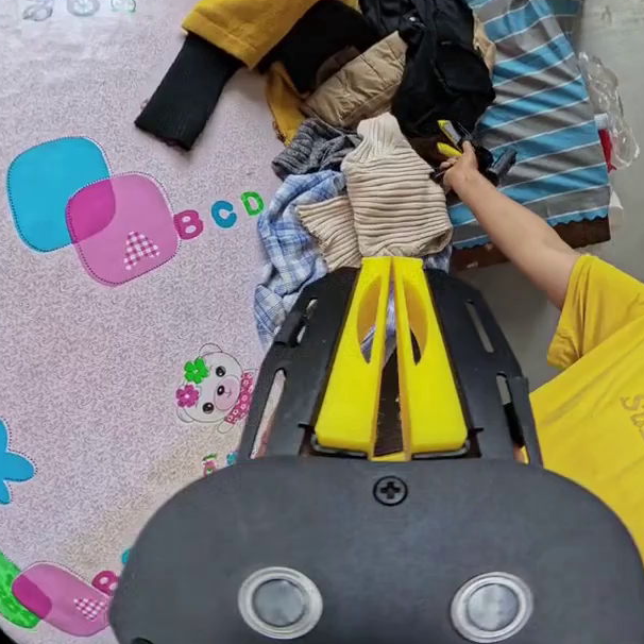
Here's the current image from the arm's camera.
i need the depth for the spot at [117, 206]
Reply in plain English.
28.0 cm.
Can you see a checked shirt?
yes
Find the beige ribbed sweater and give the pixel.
[388, 192]
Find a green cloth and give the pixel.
I can't answer that: there isn't a green cloth in the photo.
